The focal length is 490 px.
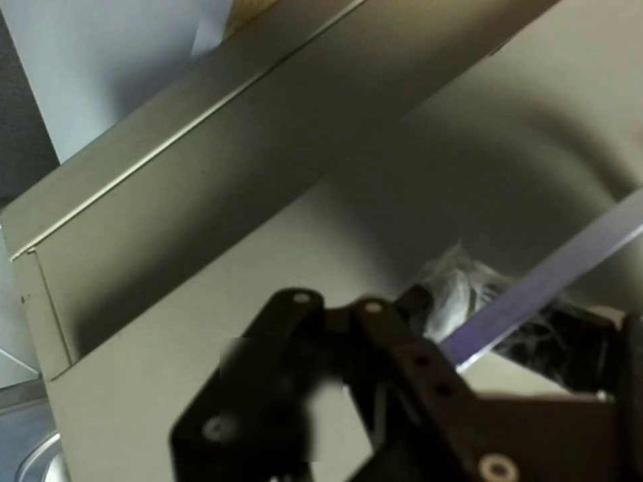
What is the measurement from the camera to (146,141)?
0.264 meters

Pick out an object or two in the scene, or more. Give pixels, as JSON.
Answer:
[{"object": "handle", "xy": [578, 262]}]

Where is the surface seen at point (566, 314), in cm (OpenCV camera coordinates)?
(6.9, 2.1, 13.3)

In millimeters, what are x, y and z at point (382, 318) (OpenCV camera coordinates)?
(15, 19, 119)

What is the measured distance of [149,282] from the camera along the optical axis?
0.237 metres

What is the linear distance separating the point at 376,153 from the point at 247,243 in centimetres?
6.9

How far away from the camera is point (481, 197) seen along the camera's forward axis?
0.638 feet

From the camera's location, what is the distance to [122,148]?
26.8 centimetres

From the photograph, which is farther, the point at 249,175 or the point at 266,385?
the point at 249,175

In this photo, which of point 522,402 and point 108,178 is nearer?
point 522,402

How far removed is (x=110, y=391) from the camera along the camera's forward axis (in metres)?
0.219

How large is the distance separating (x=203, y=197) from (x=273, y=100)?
0.197 ft

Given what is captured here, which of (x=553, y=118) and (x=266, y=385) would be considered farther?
(x=553, y=118)

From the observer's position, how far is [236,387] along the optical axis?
0.312 ft

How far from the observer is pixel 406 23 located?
0.243 meters

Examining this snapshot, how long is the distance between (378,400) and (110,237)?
191mm

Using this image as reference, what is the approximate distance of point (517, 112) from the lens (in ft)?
0.658

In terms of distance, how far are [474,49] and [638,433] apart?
200mm
